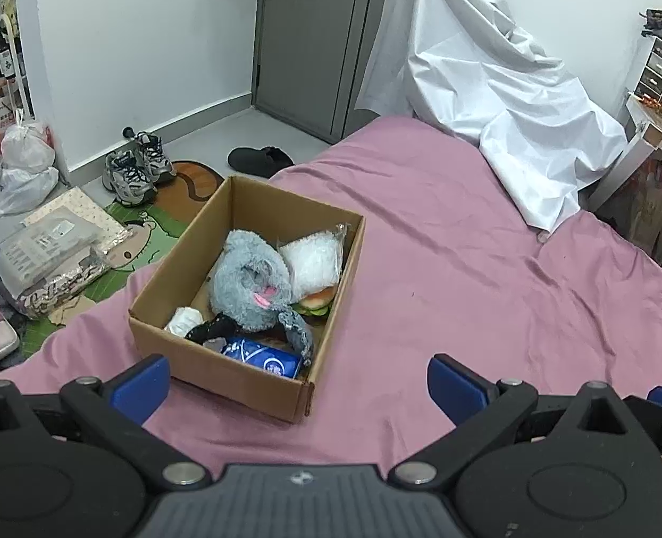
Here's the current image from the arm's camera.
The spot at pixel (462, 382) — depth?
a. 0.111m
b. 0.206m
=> a.
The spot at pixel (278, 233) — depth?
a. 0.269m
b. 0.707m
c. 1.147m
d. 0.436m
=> d.
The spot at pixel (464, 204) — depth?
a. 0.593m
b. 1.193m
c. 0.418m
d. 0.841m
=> a.
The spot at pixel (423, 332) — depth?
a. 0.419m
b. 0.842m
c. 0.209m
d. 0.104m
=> a.
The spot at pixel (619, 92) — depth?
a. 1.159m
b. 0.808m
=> b.
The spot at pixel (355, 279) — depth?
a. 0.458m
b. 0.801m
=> a.
